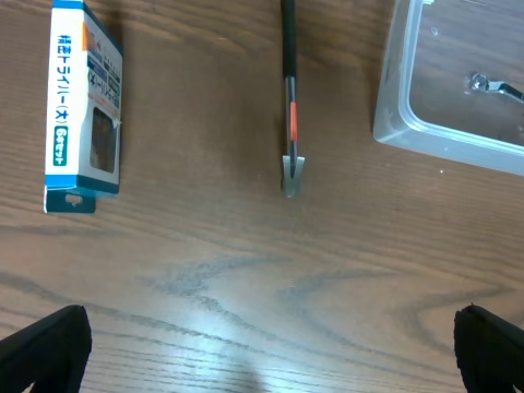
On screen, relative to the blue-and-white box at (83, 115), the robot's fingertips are lower.
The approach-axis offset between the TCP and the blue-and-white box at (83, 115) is 17 cm.
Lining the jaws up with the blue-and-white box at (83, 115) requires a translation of 14 cm to the left and 2 cm up.
